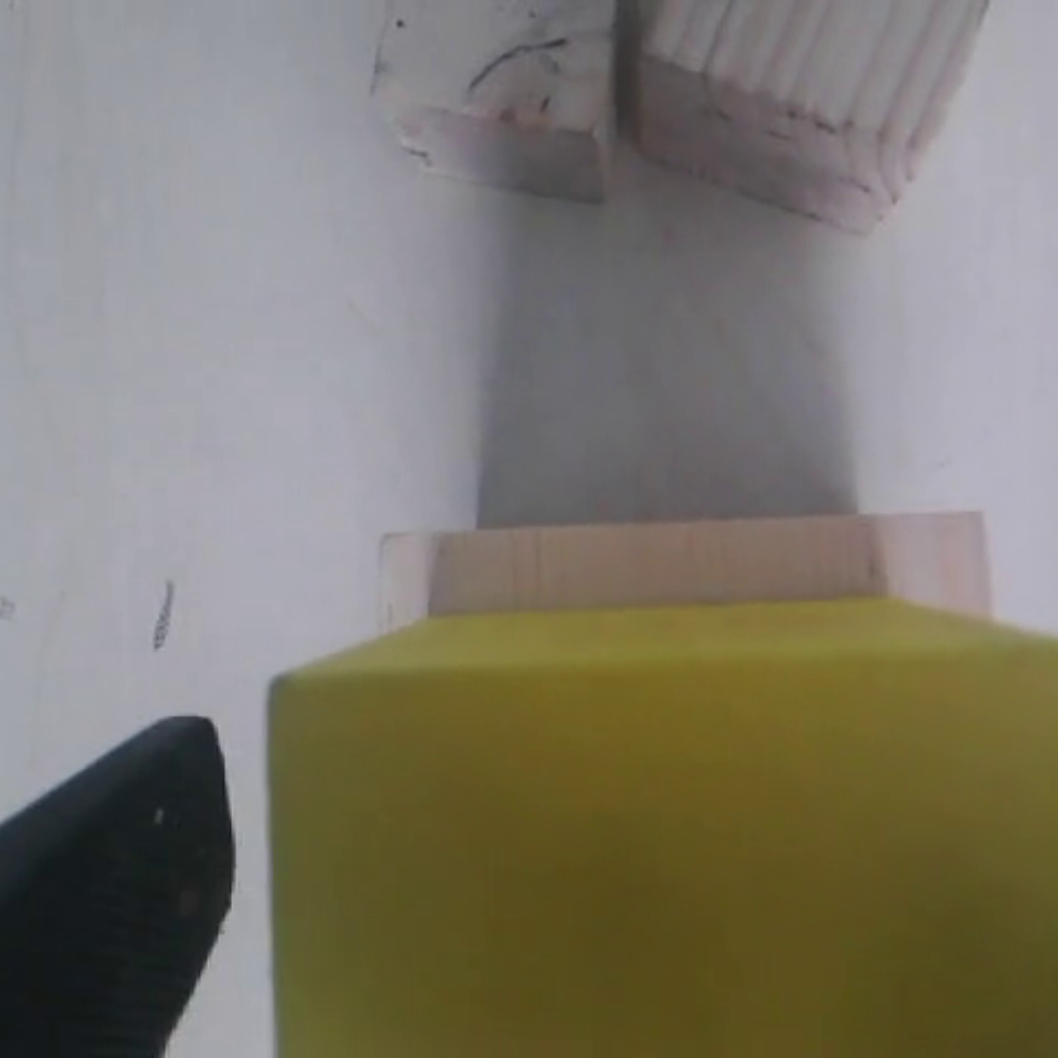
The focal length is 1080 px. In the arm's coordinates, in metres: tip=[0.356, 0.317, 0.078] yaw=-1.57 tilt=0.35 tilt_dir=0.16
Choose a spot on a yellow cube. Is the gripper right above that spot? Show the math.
Yellow cube: pixel (794, 827)
Where the gripper would land: (636, 789)
Offset right in the picture: about 0.012 m
Offset up in the picture: about 0.010 m (as if seen from straight overhead; perspective puts the point's pixel below the landing spot)
Picture right, in the arm's axes = (cos(yaw), sin(yaw)) = (cos(-1.57), sin(-1.57)) = (0.001, -1.000)
Picture up, in the arm's axes = (-sin(yaw), cos(yaw)) = (1.000, 0.001)
Move = offset right * picture right + offset up * picture up = 0.012 * (0.001, -1.000) + 0.010 * (1.000, 0.001) = (0.010, -0.012) m
New position = tip + move = (0.356, 0.317) + (0.010, -0.012) = (0.366, 0.305) m
Length of the move = sqrt(0.010^2 + (-0.012)^2) = 0.016 m
Lined up (within 0.02 m)? 0.016 < 0.02, so yes
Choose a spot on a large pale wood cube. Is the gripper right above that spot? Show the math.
Large pale wood cube: pixel (805, 104)
Where the gripper would land: (636, 789)
Offset right in the picture: about 0.023 m
Offset up in the picture: about 0.095 m
Picture right, in the arm's axes = (cos(yaw), sin(yaw)) = (cos(-1.57), sin(-1.57)) = (0.001, -1.000)
Picture up, in the arm's axes = (-sin(yaw), cos(yaw)) = (1.000, 0.001)
Move = offset right * picture right + offset up * picture up = 0.023 * (0.001, -1.000) + 0.095 * (1.000, 0.001) = (0.095, -0.023) m
New position = tip + move = (0.356, 0.317) + (0.095, -0.023) = (0.451, 0.294) m
Length of the move = sqrt(0.095^2 + (-0.023)^2) = 0.098 m
Lined up (within 0.02 m)? 0.098 >= 0.02, so no
